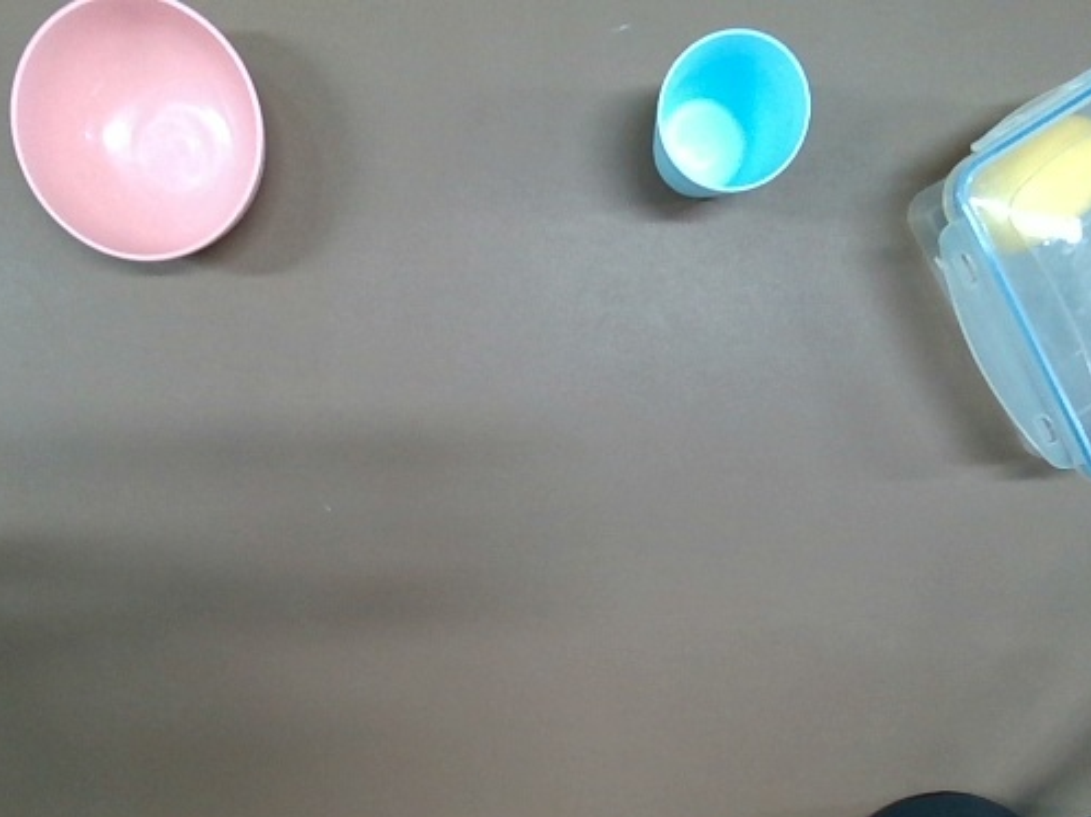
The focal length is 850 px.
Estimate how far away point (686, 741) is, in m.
0.58
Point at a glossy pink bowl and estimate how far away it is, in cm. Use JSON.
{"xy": [136, 110], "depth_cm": 48.2}
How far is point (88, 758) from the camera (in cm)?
58.3
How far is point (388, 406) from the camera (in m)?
0.53
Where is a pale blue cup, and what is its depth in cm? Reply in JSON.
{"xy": [737, 97], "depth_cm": 47.7}
